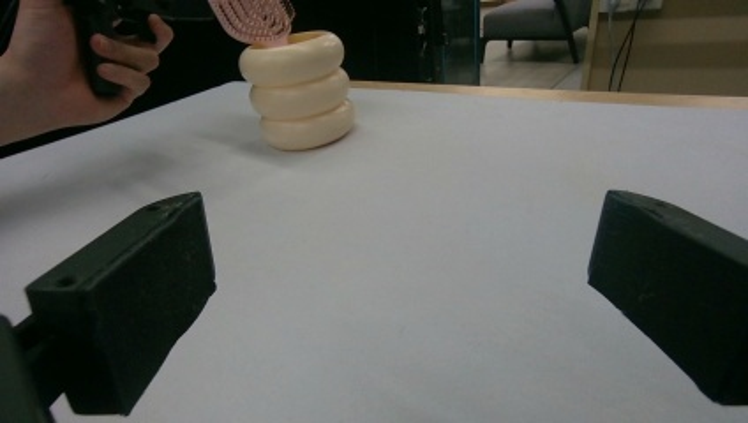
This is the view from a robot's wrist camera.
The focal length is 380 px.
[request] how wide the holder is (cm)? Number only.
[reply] 9.7
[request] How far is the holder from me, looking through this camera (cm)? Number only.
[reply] 35.6
